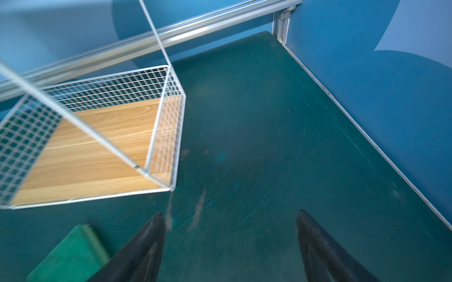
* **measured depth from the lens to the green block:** 220 millimetres
